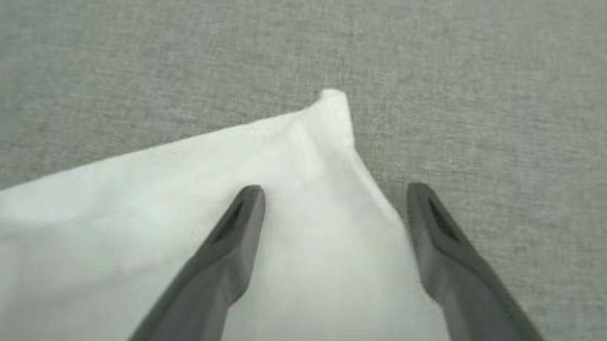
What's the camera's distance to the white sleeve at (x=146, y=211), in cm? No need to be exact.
10 cm
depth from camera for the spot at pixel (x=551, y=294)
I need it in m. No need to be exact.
0.10 m
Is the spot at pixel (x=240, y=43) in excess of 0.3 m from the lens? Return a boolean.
False
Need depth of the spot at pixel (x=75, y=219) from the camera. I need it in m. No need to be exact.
0.10 m
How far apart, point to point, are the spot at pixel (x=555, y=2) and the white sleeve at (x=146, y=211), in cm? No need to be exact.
18 cm
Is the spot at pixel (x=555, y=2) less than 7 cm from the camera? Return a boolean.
False
